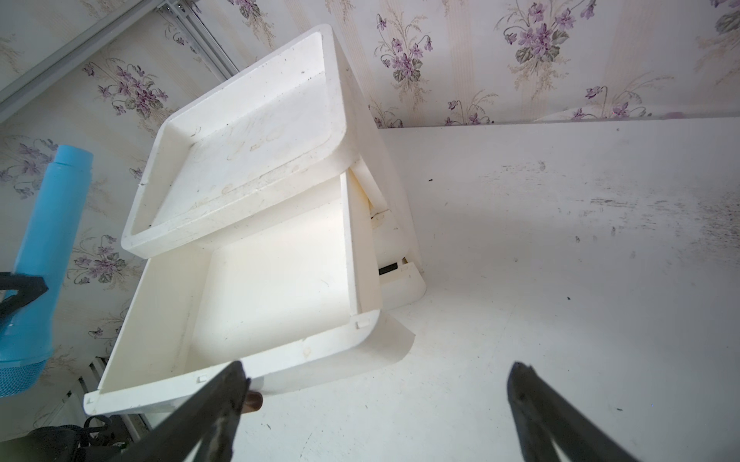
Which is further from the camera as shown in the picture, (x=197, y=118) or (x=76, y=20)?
(x=76, y=20)

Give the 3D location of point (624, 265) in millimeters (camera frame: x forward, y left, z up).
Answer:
(305, -297, -39)

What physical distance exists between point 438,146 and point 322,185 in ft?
1.105

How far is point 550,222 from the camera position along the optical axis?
0.365m

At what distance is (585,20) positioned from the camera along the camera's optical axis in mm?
381

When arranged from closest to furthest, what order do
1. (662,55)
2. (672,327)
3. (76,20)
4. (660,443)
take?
(660,443)
(672,327)
(662,55)
(76,20)

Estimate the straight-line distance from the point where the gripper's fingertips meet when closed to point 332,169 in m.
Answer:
0.155

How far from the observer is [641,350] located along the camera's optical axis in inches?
10.32

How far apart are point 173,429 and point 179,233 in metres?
0.232

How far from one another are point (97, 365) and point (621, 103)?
3.814 ft

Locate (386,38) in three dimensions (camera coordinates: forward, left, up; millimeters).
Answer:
(512, -27, 351)

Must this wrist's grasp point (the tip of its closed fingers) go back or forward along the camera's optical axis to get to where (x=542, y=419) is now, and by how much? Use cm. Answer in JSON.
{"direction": "back", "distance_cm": 2.2}

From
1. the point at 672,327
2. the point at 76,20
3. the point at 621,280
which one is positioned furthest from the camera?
the point at 76,20

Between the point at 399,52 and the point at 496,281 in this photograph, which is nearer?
the point at 496,281

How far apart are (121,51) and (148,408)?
0.739m

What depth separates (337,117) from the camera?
217 millimetres

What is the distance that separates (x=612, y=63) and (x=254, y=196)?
1.791 feet

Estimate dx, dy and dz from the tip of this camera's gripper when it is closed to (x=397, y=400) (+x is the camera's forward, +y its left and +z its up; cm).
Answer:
(22.8, -3.1, -14.8)

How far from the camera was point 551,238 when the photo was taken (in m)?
0.353

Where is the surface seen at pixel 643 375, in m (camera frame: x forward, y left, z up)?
(0.252, -0.264, -0.134)

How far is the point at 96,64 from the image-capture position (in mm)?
554

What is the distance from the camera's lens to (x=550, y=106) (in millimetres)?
477

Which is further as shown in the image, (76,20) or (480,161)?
(76,20)

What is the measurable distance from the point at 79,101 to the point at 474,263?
835 mm

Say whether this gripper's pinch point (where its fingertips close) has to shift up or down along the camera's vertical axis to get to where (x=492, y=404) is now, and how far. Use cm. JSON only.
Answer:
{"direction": "down", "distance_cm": 12.9}

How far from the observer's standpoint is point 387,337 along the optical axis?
167 millimetres

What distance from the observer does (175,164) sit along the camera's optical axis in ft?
1.122
